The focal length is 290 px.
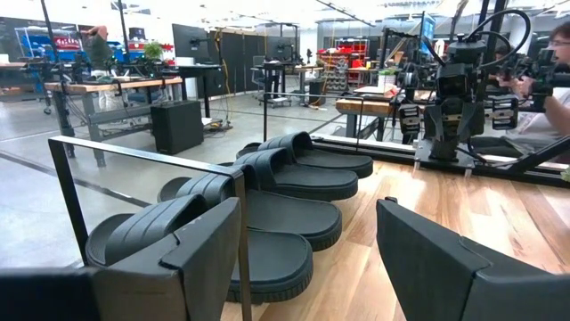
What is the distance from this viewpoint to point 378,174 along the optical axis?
66.6cm

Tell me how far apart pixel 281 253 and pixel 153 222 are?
0.125m

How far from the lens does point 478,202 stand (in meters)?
0.532

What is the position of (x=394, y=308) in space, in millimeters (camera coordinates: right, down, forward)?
(118, 160, 313)

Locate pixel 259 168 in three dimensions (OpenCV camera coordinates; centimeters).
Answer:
(-4.0, 0.8, 42.7)

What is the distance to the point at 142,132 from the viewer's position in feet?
12.915

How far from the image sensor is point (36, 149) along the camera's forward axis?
3559 mm

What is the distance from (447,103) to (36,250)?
2.364m

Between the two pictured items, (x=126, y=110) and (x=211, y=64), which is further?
(x=211, y=64)

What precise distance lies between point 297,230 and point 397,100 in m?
1.637

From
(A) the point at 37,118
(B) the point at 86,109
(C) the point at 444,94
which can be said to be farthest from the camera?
(A) the point at 37,118

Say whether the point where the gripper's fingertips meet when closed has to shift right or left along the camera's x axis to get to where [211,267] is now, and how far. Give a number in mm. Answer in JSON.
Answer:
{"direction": "left", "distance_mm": 29}

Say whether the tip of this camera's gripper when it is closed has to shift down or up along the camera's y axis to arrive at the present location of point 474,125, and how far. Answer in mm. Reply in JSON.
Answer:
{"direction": "up", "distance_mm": 88}

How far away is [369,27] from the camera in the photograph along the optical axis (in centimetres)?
474.2

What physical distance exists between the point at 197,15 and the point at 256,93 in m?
1.581

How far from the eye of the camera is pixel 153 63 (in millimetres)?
3593

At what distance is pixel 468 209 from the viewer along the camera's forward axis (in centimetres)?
51.1

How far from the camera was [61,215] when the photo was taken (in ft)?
7.213

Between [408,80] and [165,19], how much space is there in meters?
4.154

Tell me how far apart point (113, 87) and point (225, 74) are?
2.014 m

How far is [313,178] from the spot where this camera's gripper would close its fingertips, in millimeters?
340

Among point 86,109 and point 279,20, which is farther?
point 279,20

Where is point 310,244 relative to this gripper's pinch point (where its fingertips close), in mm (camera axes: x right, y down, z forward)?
(14, 64, 182)

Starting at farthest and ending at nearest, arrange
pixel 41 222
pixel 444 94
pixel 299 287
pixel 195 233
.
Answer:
pixel 41 222
pixel 444 94
pixel 299 287
pixel 195 233

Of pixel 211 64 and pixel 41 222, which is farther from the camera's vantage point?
pixel 211 64

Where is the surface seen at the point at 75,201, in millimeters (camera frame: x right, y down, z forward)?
(-220, 40, 296)

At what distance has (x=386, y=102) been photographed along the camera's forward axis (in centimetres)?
183.7
